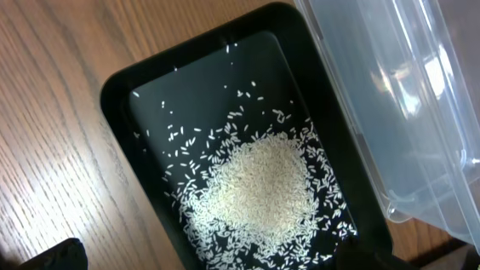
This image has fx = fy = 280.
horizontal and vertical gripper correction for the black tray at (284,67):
right: 7.4 centimeters, then up: 2.9 centimeters
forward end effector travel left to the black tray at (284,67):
21.0 centimeters
